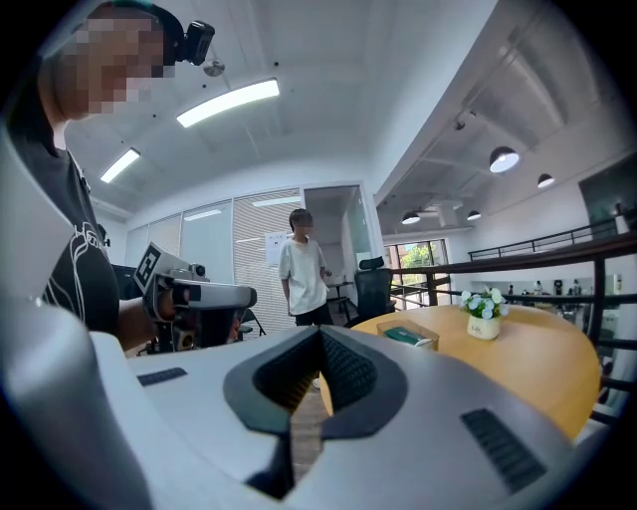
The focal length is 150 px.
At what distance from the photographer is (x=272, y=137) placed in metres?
1.970

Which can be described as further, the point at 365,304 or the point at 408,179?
the point at 408,179

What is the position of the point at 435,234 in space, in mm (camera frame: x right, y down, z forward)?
(3962, -559, 4342)

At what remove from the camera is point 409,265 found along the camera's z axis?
4.497m

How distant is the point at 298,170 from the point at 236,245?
131.2cm

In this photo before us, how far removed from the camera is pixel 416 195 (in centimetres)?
378.2

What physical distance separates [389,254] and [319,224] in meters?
2.449

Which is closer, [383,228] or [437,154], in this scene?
[437,154]

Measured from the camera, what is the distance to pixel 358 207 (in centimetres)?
207.3

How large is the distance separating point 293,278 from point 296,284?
0.052m

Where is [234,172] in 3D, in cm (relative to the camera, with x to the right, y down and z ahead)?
(-126.6, -117.2, 192.7)

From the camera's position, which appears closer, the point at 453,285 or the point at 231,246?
the point at 231,246

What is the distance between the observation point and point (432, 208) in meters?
3.314

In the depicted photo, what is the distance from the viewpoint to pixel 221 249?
181.2 centimetres

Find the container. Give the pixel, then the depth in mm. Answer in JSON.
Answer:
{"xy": [425, 341], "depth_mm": 297}

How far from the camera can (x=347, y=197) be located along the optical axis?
2244mm

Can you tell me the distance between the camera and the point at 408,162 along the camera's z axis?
3.993 feet

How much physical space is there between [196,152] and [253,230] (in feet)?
6.174
